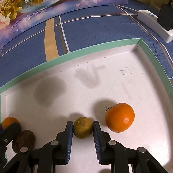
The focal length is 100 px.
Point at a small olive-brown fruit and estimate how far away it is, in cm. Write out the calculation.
Position in the image: (83, 127)
Edge pixels: (83, 116), (83, 139)
Apparent size = 139 − 116 = 23 px
True size ≈ 2.6 cm
Distance = focal length × true size ÷ apparent size = 100 × 2.6 ÷ 23 = 11.3 cm
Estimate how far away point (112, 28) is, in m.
0.172
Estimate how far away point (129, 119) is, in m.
0.094
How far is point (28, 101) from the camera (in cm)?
15.6
